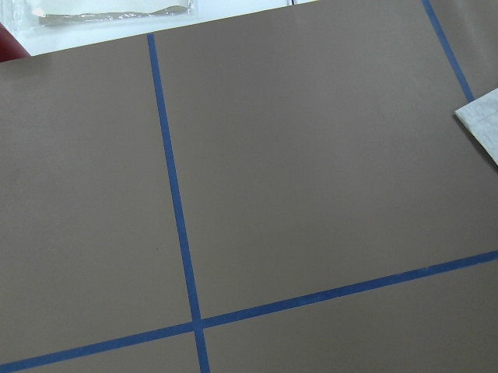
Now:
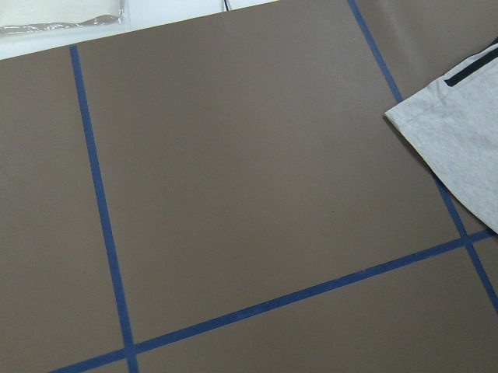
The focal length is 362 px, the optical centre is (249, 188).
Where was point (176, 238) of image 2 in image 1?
[242, 222]
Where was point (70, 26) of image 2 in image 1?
[142, 16]
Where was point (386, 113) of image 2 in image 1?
[456, 111]
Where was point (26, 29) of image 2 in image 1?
[101, 17]
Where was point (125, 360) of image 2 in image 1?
[193, 332]
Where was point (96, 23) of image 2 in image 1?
[166, 13]
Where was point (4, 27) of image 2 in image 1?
[81, 15]
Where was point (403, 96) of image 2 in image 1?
[474, 95]
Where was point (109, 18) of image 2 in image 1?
[178, 8]
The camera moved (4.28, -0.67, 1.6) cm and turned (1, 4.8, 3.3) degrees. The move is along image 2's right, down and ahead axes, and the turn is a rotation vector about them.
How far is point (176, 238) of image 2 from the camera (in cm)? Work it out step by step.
Same point in image 1: (242, 222)
Lens distortion: small
Corrected for the turn = (242, 222) rotated by (-1, -4.8, -3.3) degrees = (214, 230)
Shift in x = 214 − 176 = 38 px
Pixels from centre = 214 − 249 = -35 px
Depth = (focal length × move right − pixels from centre × move ahead) ÷ shift = (362 × 4.28 − (-35) × 1.6) ÷ 38 = (1549.36 − (-56)) ÷ 38 = 1605.36 ÷ 38 = 42.2 cm
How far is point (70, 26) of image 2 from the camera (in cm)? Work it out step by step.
Same point in image 1: (142, 16)
Lens distortion: small
Corrected for the turn = (142, 16) rotated by (-1, -4.8, -3.3) degrees = (99, 26)
Shift in x = 99 − 70 = 29 px
Pixels from centre = 99 − 249 = -150 px
Depth = (focal length × move right − pixels from centre × move ahead) ÷ shift = (362 × 4.28 − (-150) × 1.6) ÷ 29 = (1549.36 − (-240)) ÷ 29 = 1789.36 ÷ 29 = 61.7 cm
